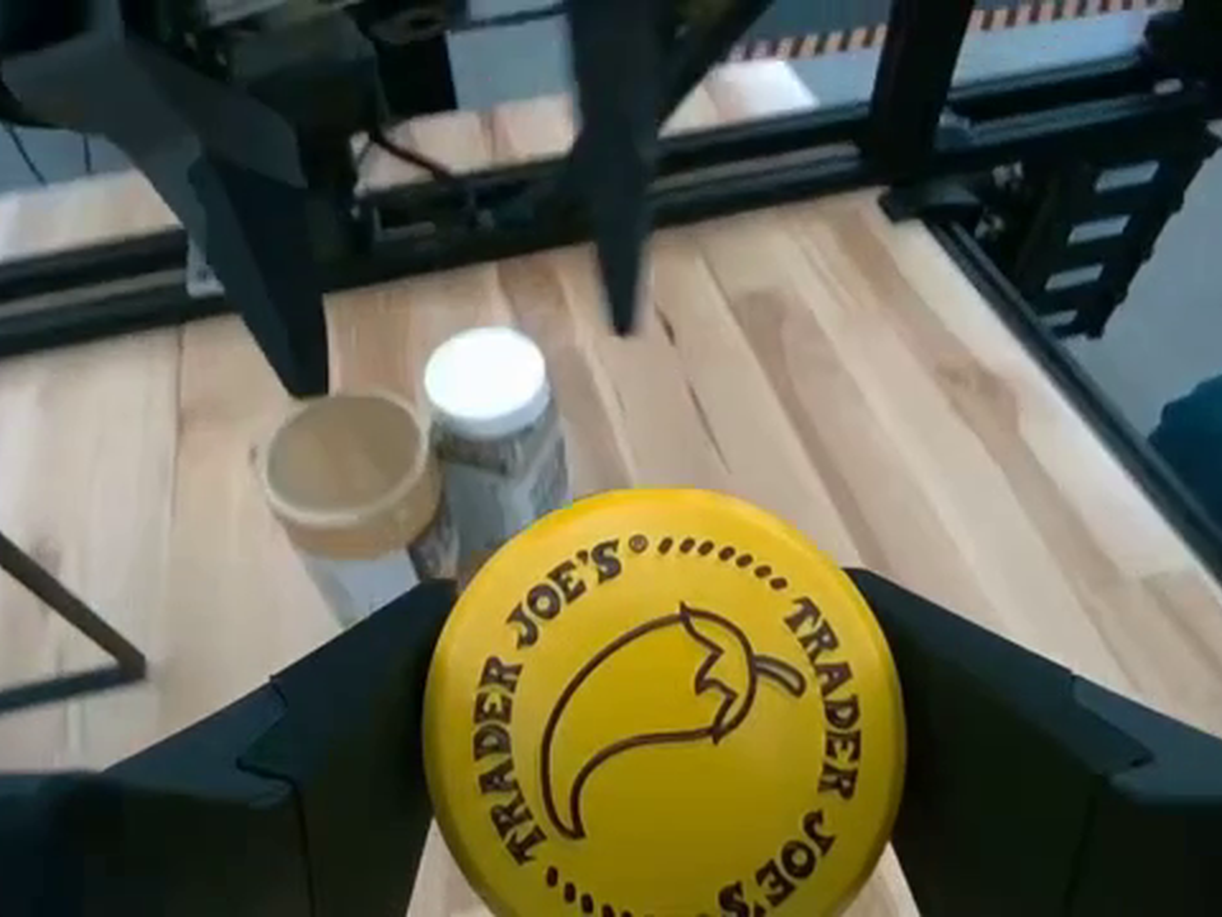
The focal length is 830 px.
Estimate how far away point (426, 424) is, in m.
0.284
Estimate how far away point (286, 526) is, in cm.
27.1
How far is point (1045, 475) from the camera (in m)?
0.392
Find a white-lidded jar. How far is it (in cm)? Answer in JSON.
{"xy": [497, 424], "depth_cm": 29.5}
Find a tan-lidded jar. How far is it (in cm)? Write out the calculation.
Position in the image: (344, 462)
Edges: (286, 534), (432, 461)
Apparent span = sqrt((432 - 286)**2 + (534 - 461)**2) = 163 px
Actual span ~ 5.3 cm
Distance = focal length * actual span / apparent span = 830 * 5.3 / 163 = 27.0 cm
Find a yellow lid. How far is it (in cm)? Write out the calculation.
Position in the image: (665, 742)
Edges: (426, 703), (899, 703)
Apparent span = 899 - 426 = 473 px
Actual span ~ 4.5 cm
Distance = focal length * actual span / apparent span = 830 * 4.5 / 473 = 7.9 cm
